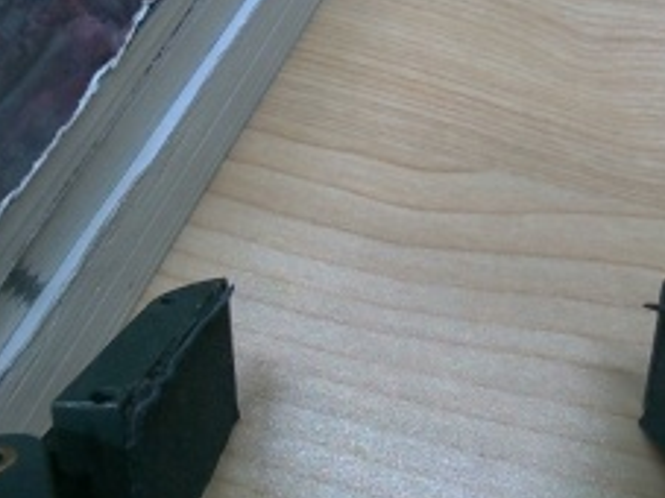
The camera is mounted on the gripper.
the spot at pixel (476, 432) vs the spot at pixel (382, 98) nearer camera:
The spot at pixel (476, 432)
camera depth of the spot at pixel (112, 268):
10.8 centimetres
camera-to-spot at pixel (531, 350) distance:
10.7 centimetres
